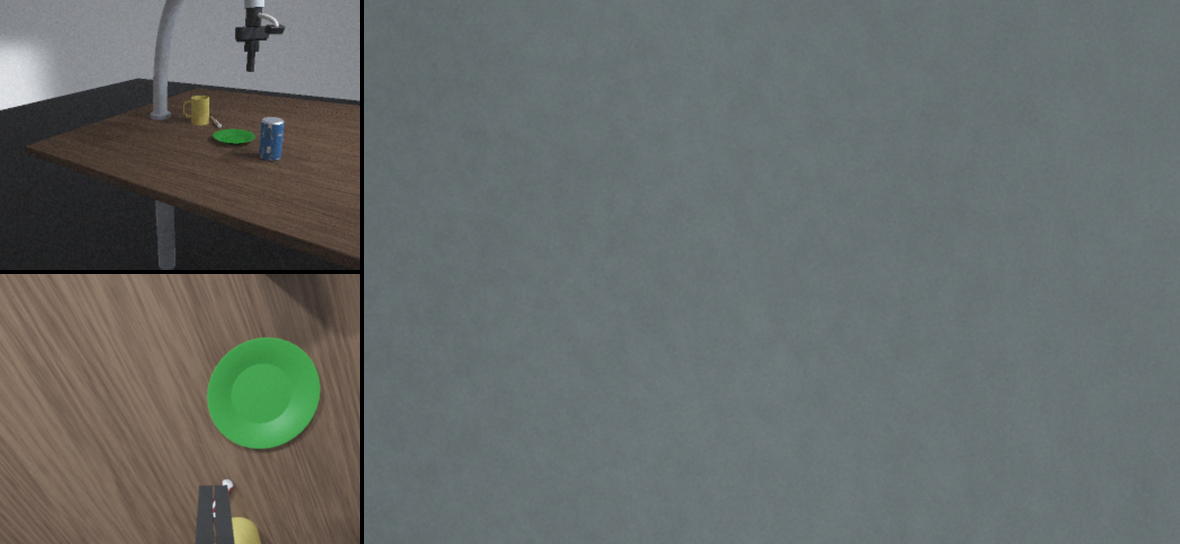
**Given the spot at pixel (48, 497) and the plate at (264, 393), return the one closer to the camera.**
The plate at (264, 393)

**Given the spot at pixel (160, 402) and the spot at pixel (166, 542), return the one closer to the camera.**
The spot at pixel (160, 402)

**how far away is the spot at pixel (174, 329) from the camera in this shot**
Around 350mm

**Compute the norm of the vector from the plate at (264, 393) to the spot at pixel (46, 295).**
Around 292mm

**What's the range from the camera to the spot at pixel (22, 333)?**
Around 373mm

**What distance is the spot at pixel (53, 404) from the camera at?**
Around 396mm

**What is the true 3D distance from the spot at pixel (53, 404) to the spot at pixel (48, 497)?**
Around 156mm

